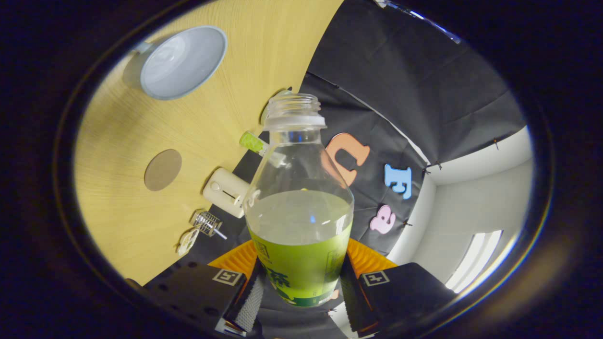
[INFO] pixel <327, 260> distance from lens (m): 0.074
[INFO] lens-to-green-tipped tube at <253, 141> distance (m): 0.548
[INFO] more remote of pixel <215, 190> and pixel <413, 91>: pixel <413, 91>
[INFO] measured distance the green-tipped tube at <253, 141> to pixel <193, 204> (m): 0.440
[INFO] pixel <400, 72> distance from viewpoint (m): 0.584
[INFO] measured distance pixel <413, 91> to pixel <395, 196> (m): 0.883
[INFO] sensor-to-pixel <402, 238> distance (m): 1.073
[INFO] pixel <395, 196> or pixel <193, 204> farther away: pixel <395, 196>
